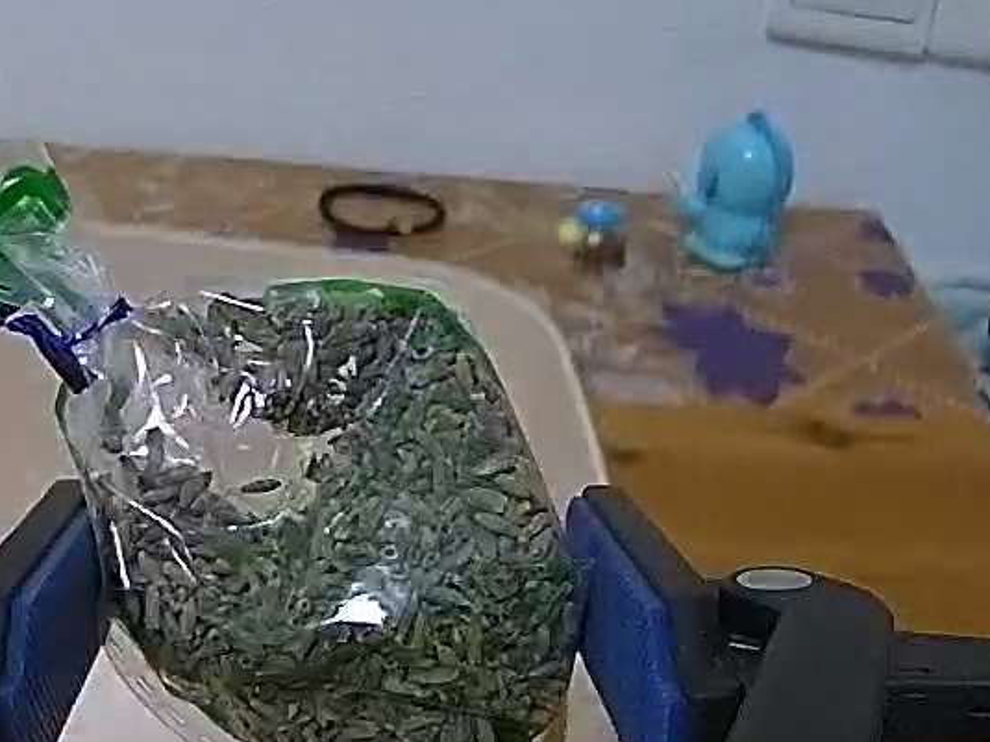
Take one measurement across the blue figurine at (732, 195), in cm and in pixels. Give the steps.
Actual size ~ 7.4 cm
Opposite edges: (709, 265), (760, 112)
Apparent size = sqrt((760 - 709)**2 + (265 - 112)**2) = 161 px
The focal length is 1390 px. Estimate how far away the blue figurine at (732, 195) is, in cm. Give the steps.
Depth = focal length * actual size / apparent size = 1390 * 7.4 / 161 = 63.9 cm
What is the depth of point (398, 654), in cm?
11.7
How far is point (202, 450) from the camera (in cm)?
12.8
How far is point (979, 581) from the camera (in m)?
0.423
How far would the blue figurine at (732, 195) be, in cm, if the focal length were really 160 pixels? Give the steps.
Depth = focal length * actual size / apparent size = 160 * 7.4 / 161 = 7.4 cm
